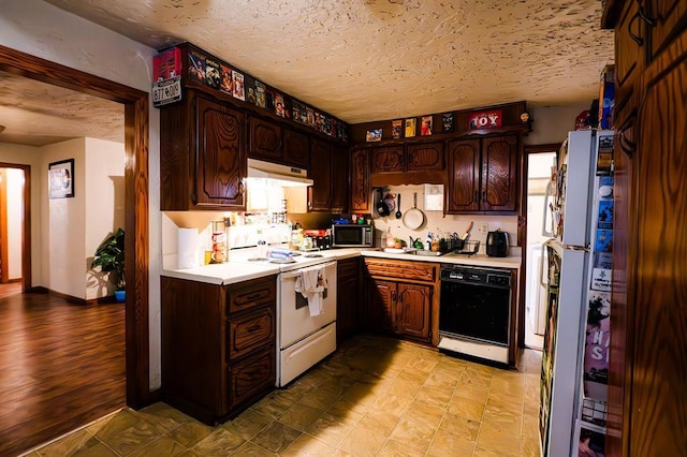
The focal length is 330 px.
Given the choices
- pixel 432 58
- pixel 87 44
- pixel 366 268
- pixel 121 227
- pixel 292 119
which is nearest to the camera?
pixel 87 44

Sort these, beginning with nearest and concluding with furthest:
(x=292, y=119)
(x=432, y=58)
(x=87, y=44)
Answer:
(x=87, y=44)
(x=432, y=58)
(x=292, y=119)

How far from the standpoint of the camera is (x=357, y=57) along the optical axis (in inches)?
91.3

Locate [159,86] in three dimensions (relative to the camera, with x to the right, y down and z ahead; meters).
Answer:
(-1.25, -0.96, 2.22)

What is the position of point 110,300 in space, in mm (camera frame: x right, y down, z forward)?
(-3481, 1080, 4895)

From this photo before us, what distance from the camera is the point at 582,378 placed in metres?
1.35

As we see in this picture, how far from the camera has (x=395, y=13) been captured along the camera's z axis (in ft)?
5.95

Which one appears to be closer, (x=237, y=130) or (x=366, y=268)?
(x=237, y=130)

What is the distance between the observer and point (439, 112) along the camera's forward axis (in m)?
3.52

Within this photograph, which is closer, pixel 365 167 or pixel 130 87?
pixel 130 87

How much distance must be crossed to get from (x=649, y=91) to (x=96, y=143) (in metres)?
5.91

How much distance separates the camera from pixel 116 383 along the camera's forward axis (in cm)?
261

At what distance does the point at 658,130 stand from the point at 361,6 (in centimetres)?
156

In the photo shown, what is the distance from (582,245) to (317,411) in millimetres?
1903

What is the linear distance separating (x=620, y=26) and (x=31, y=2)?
8.53 ft

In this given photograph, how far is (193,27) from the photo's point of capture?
76.9 inches

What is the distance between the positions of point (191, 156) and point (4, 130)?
4009 mm

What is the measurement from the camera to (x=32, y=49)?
5.56 feet

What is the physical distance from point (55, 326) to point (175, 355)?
258cm

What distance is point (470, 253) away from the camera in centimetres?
356

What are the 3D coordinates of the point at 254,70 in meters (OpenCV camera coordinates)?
(-0.68, -1.22, 2.54)

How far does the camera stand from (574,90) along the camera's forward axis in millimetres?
2871

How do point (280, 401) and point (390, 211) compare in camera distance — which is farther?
point (390, 211)
